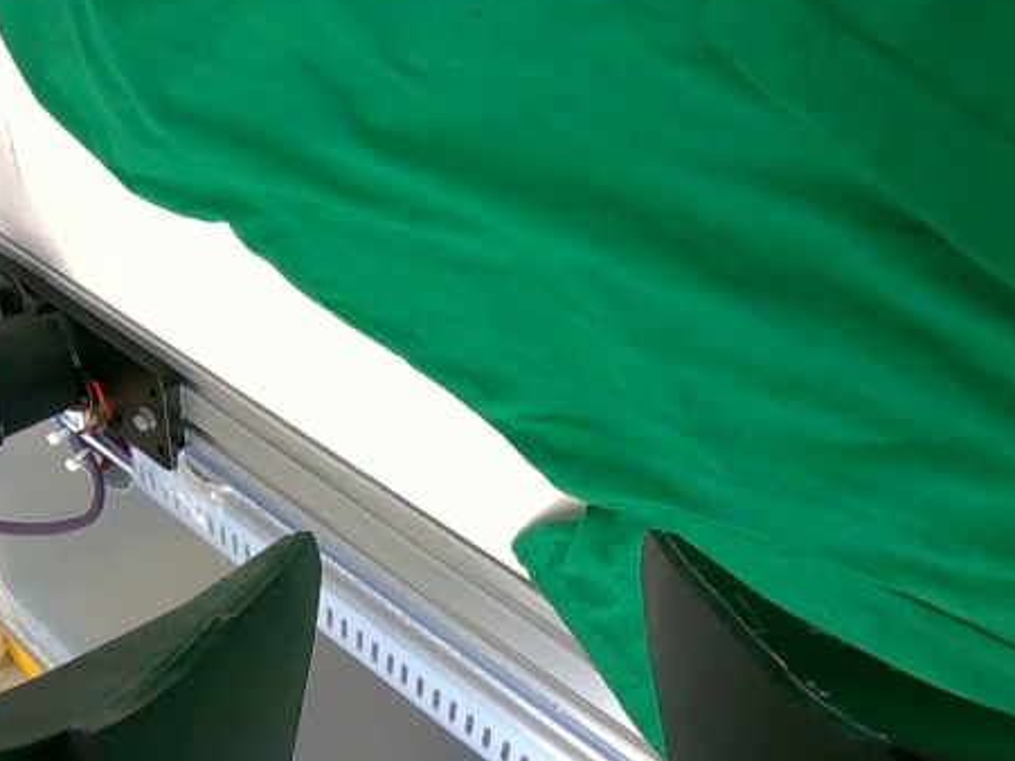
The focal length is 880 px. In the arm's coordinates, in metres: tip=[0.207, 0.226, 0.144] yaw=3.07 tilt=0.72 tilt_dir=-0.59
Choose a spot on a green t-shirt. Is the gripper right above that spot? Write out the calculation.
Green t-shirt: pixel (784, 210)
Spot straight below the gripper: (772, 314)
Gap right in the picture ≈ -0.001 m
Gap up in the picture ≈ 0.028 m
Picture right, in the arm's axes = (cos(yaw), sin(yaw)) = (cos(3.07), sin(3.07)) = (-0.997, 0.072)
Picture up, in the arm's axes = (-sin(yaw), cos(yaw)) = (-0.072, -0.997)
Move = gap right × picture right + gap up × picture up = -0.001 × (-0.997, 0.072) + 0.028 × (-0.072, -0.997) = (-0.001, -0.028) m
Goal = tip + move = (0.207, 0.226) + (-0.001, -0.028) = (0.206, 0.198) m
Distance to move = √((-0.001)² + (-0.028)²) = 0.028 m
Lined up (within 0.02 m)? 0.028 ≥ 0.02, so no
